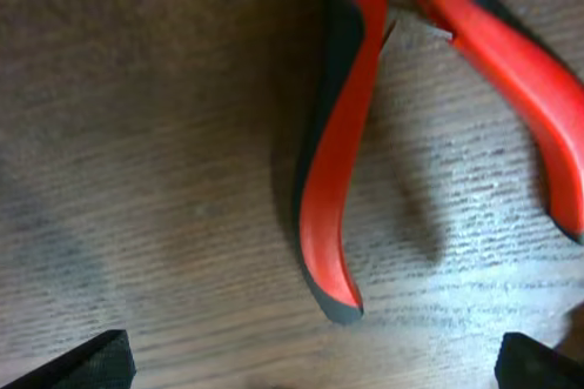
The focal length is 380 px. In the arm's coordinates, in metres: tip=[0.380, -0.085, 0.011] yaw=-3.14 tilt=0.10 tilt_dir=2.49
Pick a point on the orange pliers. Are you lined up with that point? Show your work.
Orange pliers: pixel (508, 53)
Going straight down, the gripper lands at: (304, 295)
Error right in the image: about 0.037 m
Error up in the image: about 0.068 m
Image right, in the arm's axes = (cos(yaw), sin(yaw)) = (cos(-3.14), sin(-3.14)) = (-1.000, -0.002)
Image up, in the arm's axes = (-sin(yaw), cos(yaw)) = (0.002, -1.000)
Move = error right * image right + error up * image up = 0.037 * (-1.000, -0.002) + 0.068 * (0.002, -1.000) = (-0.037, -0.068) m
Target = tip + move = (0.380, -0.085) + (-0.037, -0.068) = (0.343, -0.153) m
Distance to move = sqrt((-0.037)^2 + (-0.068)^2) = 0.077 m
Lined up (within 0.02 m)? 0.077 >= 0.02, so no
